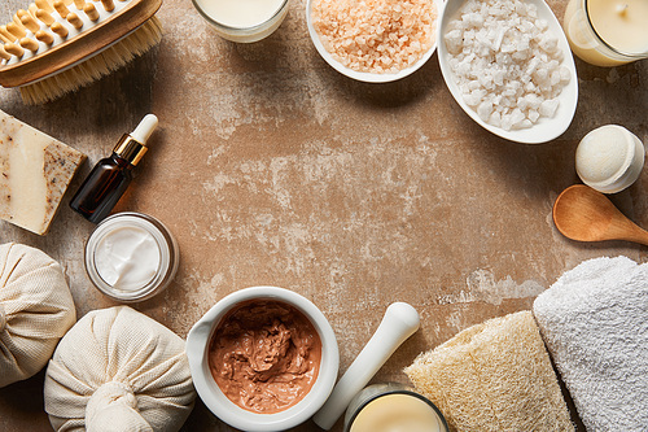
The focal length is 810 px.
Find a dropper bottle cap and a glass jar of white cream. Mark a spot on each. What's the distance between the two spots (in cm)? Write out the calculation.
Dropper bottle cap: pixel (136, 140), depth ~ 57.5 cm
Glass jar of white cream: pixel (131, 257), depth ~ 57.2 cm
Difference across the image ~ 8.3 cm
Depth difference = 57.5 - 57.2 = 0.3 cm
Total distance = sqrt(difference across the image**2 + depth difference**2) = sqrt(8.3**2 + 0.3**2) = 8.3 cm
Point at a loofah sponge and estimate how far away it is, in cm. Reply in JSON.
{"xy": [494, 379], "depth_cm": 54.8}
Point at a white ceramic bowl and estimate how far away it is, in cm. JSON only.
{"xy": [231, 408], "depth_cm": 53.4}
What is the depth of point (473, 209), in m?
0.60
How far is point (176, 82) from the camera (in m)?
0.60
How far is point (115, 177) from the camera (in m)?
0.58
